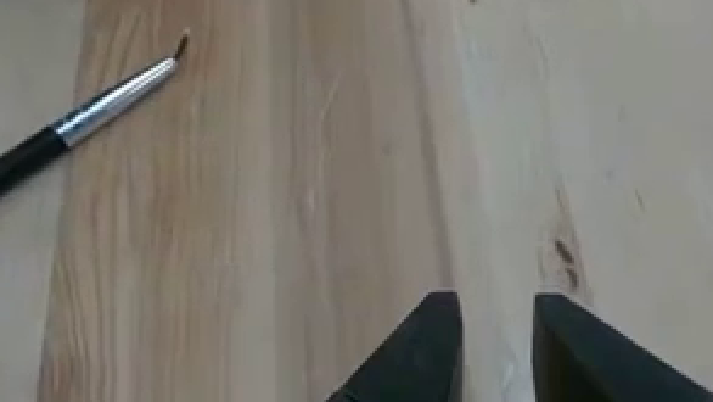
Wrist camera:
Depth estimate for the spot at pixel column 587, row 32, please. In metres, please. Number only.
0.185
How far does the spot at pixel column 45, row 127 lie from the point of view of this shot in metres? Number only.
0.176
Work out whether the spot at pixel column 315, row 101 or the spot at pixel column 563, row 344 is the more distant one.
spot at pixel column 315, row 101
Range to the spot at pixel column 1, row 20 in metres? Number only.
0.193
Need depth of the spot at pixel column 173, row 393 from the camera. In metres, please. Number only.
0.147
How far is the spot at pixel column 285, row 210 from where the picture was taken in metres? Number only.
0.165
How far is the spot at pixel column 1, row 20 from the spot at pixel column 563, row 344 in metres? Number only.
0.162
Compute the norm of the vector from the spot at pixel column 173, row 393 to the spot at pixel column 285, row 210. In metres, please. Number only.
0.042
